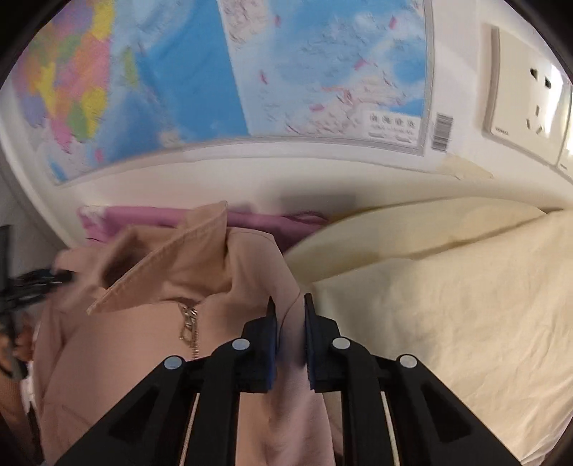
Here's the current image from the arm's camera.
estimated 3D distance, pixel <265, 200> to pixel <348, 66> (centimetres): 14.9
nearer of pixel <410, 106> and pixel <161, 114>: pixel <410, 106>
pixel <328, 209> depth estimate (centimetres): 20.2
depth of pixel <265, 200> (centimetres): 21.8
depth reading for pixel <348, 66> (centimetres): 10.0
